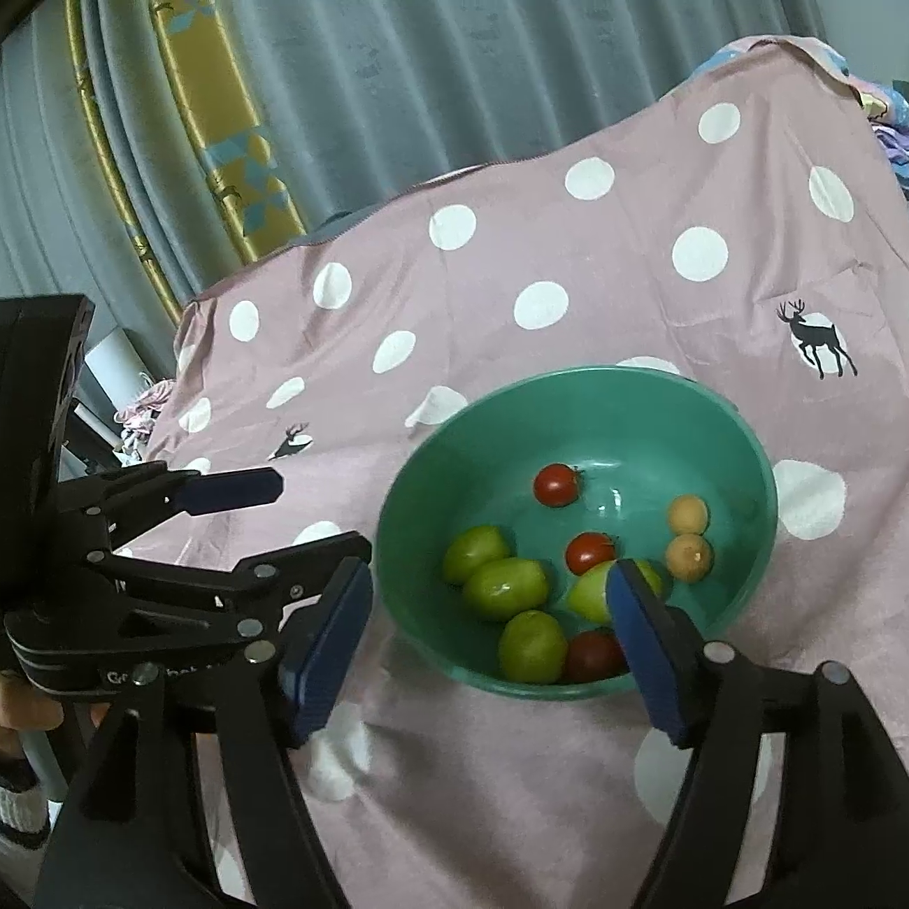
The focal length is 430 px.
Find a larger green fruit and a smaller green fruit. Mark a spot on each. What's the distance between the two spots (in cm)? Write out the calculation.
Larger green fruit: pixel (505, 588), depth ~ 23.3 cm
Smaller green fruit: pixel (532, 642), depth ~ 20.1 cm
Gap in the image plane ~ 2.3 cm
Depth gap = 23.3 - 20.1 = 3.2 cm
Distance = sqrt(gap in the image plane**2 + depth gap**2) = sqrt(2.3**2 + 3.2**2) = 3.9 cm
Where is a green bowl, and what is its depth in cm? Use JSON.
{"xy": [649, 437], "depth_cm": 27.5}
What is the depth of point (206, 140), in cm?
65.5
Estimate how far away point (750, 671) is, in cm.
6.5
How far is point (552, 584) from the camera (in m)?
0.26
